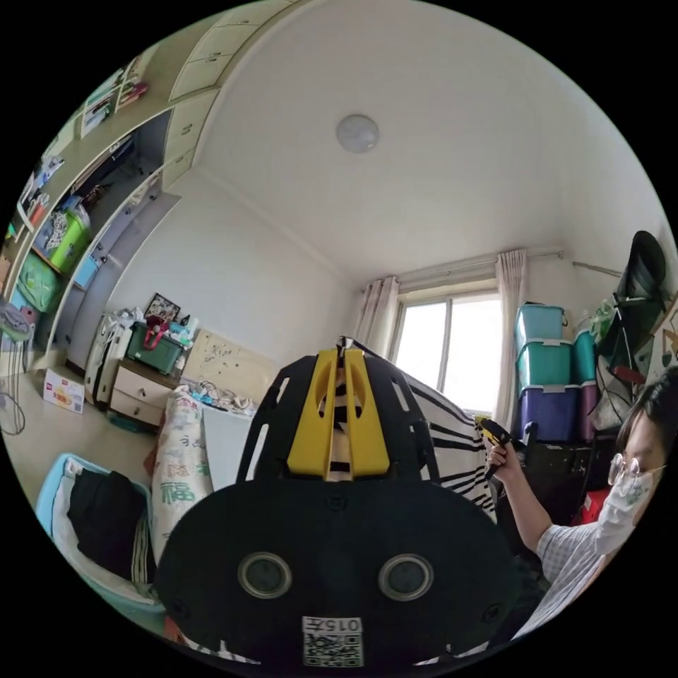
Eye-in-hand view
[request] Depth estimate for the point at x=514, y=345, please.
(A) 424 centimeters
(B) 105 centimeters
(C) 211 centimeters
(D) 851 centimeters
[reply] C
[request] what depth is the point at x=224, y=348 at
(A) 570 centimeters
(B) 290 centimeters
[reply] B
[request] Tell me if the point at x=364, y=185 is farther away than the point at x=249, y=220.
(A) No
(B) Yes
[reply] A
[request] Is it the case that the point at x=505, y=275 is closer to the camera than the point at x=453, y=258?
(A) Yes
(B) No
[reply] A
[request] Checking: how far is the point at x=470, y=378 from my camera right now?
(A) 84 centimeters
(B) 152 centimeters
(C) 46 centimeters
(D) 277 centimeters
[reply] D
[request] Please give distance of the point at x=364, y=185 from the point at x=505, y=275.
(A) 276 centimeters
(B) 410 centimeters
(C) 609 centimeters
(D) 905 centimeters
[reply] A
